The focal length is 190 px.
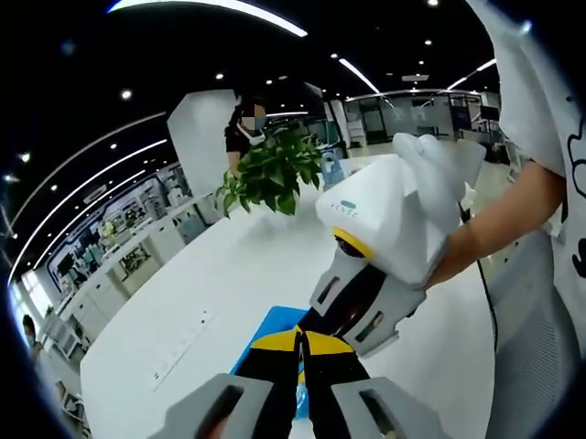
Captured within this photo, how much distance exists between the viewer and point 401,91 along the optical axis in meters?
3.808

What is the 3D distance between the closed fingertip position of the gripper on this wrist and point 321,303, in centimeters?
3.8

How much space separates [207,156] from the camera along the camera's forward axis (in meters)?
2.637

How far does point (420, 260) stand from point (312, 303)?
3.97 inches

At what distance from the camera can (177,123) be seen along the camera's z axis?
93.78 inches

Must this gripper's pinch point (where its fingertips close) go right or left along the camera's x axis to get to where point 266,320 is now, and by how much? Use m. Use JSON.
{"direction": "left", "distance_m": 0.065}

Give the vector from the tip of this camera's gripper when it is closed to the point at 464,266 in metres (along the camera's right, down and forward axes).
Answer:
(0.137, -0.031, 0.007)

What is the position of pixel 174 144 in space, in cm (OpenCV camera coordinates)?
(-241.3, -171.9, 273.5)

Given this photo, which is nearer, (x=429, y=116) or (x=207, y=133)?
(x=207, y=133)

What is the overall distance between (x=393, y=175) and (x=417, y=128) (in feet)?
20.092

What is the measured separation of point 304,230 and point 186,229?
340.0 centimetres

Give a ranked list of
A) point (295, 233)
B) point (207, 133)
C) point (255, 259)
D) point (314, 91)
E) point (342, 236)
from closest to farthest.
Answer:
point (342, 236) → point (255, 259) → point (295, 233) → point (314, 91) → point (207, 133)

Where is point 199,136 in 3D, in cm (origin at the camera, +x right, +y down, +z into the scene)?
(-163.7, -155.9, 243.6)

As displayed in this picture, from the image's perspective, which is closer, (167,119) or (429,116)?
(167,119)

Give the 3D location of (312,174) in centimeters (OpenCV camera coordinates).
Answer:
(3.3, -20.8, 63.4)

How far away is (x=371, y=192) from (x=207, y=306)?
508mm

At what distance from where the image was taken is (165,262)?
82.32 inches

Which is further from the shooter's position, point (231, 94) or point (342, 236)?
point (231, 94)

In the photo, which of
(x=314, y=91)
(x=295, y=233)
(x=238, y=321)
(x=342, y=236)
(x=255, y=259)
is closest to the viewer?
(x=342, y=236)

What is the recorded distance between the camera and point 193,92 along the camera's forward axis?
2.011 metres

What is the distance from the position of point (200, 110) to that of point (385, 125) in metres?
4.805

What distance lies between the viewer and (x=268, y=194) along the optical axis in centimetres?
60.1

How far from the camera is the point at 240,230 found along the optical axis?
82.6 cm

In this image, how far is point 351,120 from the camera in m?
4.872

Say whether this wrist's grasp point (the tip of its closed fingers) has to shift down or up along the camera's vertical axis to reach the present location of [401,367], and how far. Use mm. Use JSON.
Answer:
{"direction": "down", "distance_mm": 135}

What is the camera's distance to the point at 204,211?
11.147ft

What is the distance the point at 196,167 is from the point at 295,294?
330.4 cm
